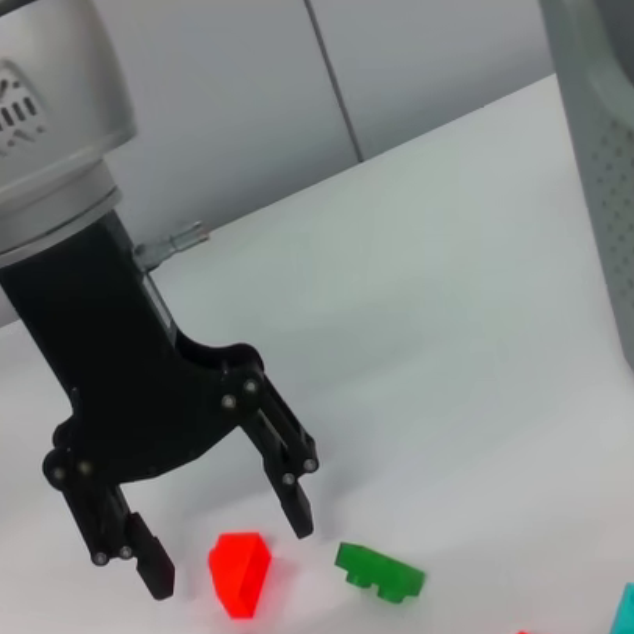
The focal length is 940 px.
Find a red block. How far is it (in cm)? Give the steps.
Location: (241, 572)
Edge pixels: (240, 533), (240, 619)
Apparent size = 619 - 533 = 86 px
Actual size ~ 3.4 cm
Depth = focal length * actual size / apparent size = 940 * 3.4 / 86 = 37.2 cm
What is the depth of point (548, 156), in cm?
59.1
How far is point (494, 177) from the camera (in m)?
0.593
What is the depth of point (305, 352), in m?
0.514
